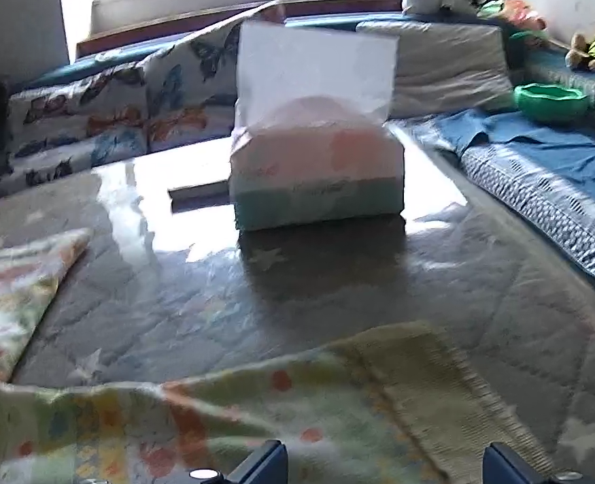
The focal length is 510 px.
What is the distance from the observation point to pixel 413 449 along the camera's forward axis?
0.174 metres

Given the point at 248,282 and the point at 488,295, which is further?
the point at 248,282

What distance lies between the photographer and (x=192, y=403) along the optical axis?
20.6 centimetres

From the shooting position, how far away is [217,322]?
269 mm

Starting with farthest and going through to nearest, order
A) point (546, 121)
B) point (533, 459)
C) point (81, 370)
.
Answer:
1. point (546, 121)
2. point (81, 370)
3. point (533, 459)

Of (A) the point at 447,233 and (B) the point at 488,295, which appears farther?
(A) the point at 447,233

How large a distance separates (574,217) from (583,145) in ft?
1.734

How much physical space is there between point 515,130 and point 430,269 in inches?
55.83

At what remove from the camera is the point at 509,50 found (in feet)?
6.325

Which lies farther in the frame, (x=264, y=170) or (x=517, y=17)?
(x=517, y=17)

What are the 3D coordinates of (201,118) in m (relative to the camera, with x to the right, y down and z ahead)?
(-0.354, -0.452, 1.779)

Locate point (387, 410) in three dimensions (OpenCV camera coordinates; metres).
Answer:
(0.035, 0.067, 0.193)

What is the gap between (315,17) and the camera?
6.647ft

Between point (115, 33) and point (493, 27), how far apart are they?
166.1 cm

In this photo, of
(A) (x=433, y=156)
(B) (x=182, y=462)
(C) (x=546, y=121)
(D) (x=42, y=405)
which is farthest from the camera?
(C) (x=546, y=121)

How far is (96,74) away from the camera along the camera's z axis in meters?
1.836

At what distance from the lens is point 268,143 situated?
338 millimetres

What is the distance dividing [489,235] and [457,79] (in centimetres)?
170.3

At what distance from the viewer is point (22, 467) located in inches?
7.24

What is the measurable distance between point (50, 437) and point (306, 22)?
1.989 m

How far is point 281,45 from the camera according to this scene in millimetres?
352

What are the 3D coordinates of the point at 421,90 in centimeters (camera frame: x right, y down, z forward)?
(44.7, -58.3, 181.8)

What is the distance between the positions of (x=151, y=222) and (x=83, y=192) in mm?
151
